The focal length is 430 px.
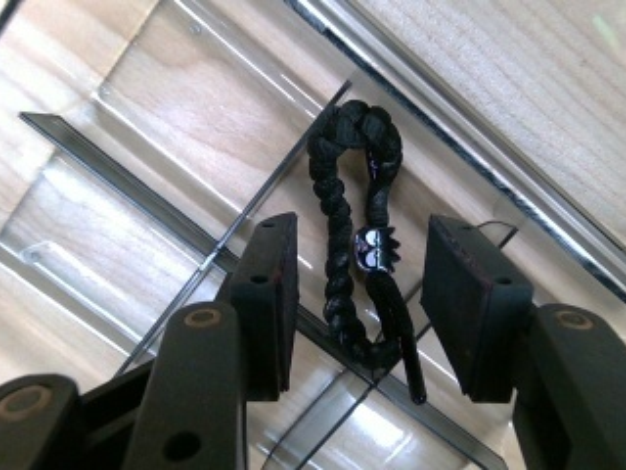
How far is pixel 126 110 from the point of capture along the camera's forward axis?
0.134 metres

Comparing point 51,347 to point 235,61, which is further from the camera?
point 51,347

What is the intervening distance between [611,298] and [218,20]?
0.157 metres

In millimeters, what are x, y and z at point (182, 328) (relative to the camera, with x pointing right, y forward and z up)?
(-21, 68, -15)

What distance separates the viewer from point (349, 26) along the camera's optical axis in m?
0.127

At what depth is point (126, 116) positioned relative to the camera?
134 millimetres

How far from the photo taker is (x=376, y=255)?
11.2cm

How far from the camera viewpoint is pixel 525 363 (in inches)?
2.77

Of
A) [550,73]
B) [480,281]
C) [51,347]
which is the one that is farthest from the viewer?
[51,347]

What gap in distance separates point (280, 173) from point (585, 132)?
98 millimetres

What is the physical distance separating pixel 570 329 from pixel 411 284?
0.258 feet

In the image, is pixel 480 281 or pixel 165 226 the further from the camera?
pixel 165 226

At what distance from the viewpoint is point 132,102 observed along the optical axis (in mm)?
133

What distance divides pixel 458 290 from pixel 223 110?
90 millimetres

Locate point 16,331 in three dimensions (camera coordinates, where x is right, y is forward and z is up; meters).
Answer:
(-0.102, 0.149, -0.033)

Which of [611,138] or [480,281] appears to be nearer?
[480,281]

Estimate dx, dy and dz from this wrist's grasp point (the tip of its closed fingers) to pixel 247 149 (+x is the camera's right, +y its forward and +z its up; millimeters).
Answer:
(-33, 23, 33)

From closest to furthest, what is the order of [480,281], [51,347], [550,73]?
[480,281], [550,73], [51,347]

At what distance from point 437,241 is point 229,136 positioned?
0.074 metres

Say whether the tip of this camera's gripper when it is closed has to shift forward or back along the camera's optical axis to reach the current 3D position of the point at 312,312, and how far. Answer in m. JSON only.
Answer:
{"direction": "forward", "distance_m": 0.033}

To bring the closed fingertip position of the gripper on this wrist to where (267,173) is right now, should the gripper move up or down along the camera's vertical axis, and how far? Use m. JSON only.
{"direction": "up", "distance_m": 0.026}

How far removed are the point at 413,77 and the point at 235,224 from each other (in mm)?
73

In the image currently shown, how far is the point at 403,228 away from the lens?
13.9cm

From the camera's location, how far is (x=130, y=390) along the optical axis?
0.217ft

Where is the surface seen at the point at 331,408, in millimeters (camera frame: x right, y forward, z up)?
(7, 152, -62)

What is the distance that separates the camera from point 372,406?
152 mm

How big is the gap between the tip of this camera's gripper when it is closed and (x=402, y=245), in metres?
0.033
